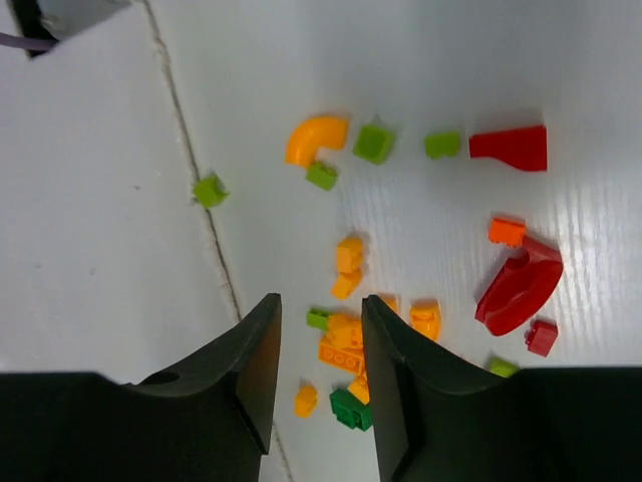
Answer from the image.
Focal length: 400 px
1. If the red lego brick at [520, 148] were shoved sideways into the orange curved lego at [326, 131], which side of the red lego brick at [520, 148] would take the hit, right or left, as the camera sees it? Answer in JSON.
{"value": "left"}
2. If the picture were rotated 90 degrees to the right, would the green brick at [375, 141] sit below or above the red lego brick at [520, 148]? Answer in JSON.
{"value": "above"}
